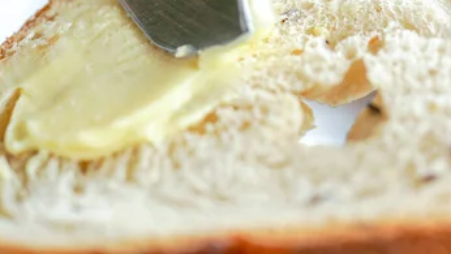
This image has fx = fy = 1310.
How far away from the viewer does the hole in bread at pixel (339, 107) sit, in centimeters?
Its depth is about 20.5 centimeters.

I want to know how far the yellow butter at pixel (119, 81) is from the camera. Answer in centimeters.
About 18.4 centimeters from the camera.

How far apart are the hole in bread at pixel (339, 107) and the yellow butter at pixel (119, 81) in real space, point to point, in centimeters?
Close to 3.7 centimeters.

